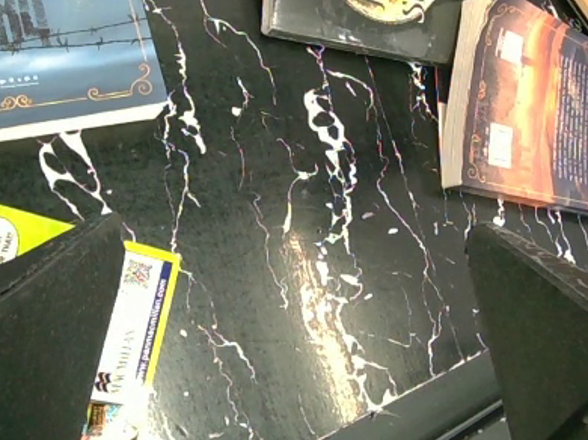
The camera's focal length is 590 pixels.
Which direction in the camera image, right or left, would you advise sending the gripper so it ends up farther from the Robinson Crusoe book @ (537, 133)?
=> left
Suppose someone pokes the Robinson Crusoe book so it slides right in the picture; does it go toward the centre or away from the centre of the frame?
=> away from the centre
